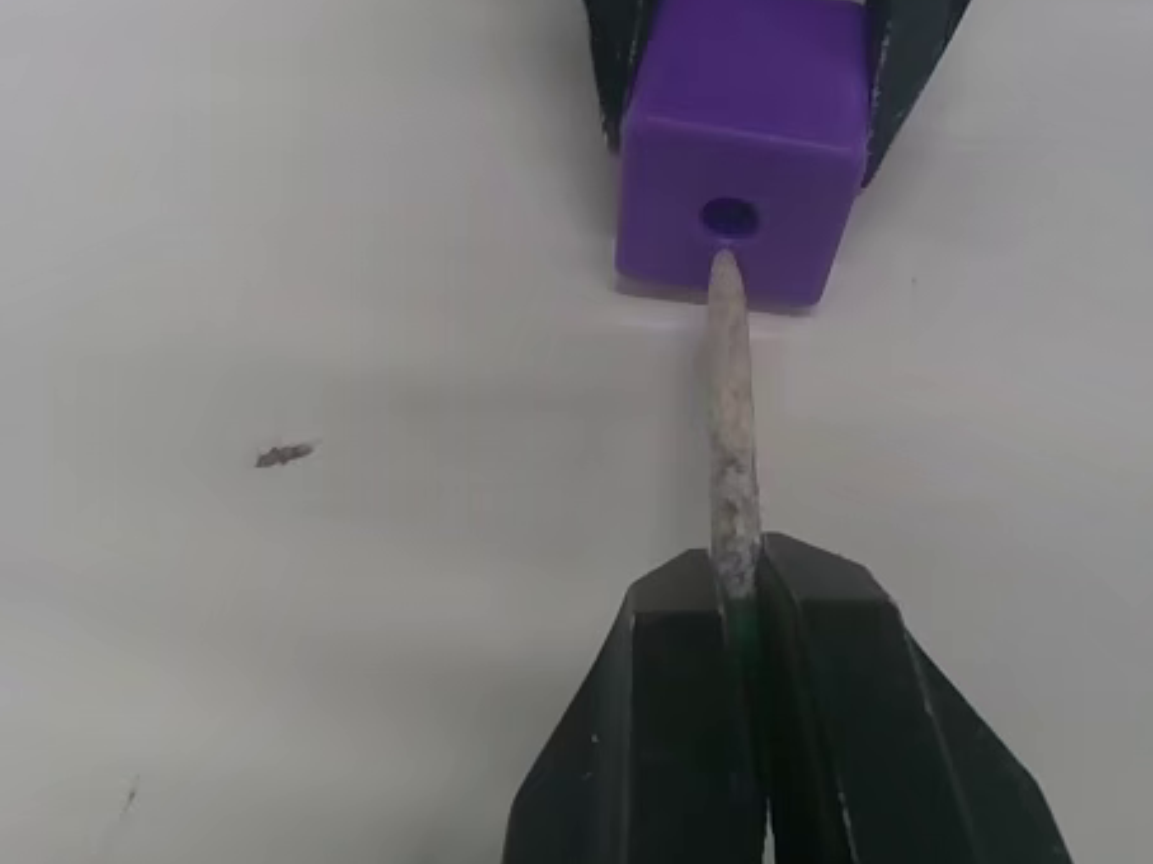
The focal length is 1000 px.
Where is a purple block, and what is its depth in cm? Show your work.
Location: (745, 118)
Edge pixels: (626, 124), (864, 161)
Span in the image = sqrt((864 - 626)**2 + (161 - 124)**2) = 241 px
Real span ~ 2.9 cm
Depth = focal length * real span / span in the image = 1000 * 2.9 / 241 = 12.0 cm
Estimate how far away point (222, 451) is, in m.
0.132
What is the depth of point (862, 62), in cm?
12.9
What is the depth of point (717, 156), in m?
0.123
